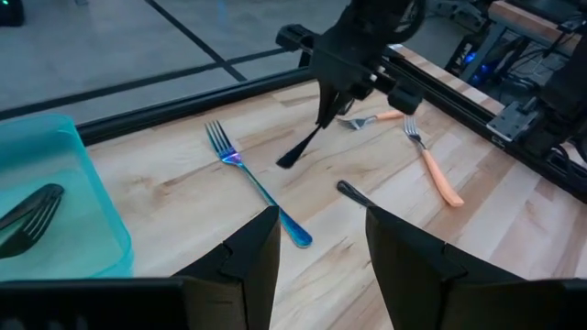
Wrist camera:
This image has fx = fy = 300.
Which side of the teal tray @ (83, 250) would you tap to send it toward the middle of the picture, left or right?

left

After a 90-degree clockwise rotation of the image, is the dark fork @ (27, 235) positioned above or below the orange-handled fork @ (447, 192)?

above

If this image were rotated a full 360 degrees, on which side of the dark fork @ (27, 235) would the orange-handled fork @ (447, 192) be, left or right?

right

